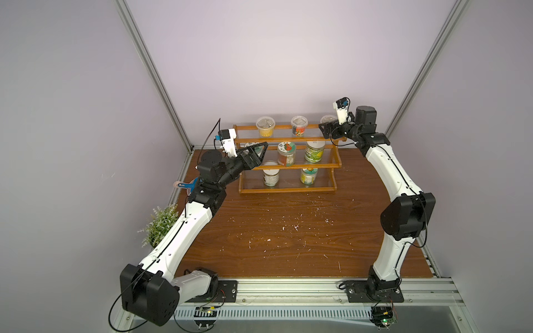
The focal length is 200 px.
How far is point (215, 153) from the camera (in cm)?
55.0
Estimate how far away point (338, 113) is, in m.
0.760
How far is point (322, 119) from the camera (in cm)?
85.4
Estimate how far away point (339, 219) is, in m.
0.933
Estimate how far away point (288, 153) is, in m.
0.880
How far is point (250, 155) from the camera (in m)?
0.610
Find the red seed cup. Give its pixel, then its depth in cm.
(299, 123), 84.1 cm
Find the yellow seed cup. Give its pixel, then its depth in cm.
(265, 124), 83.7 cm
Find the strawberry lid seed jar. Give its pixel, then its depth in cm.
(286, 149), 88.8 cm
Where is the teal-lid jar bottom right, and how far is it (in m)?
(308, 176), 0.997 m
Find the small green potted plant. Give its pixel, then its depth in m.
(162, 218), 0.757 m
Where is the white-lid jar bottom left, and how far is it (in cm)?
(271, 176), 96.8 cm
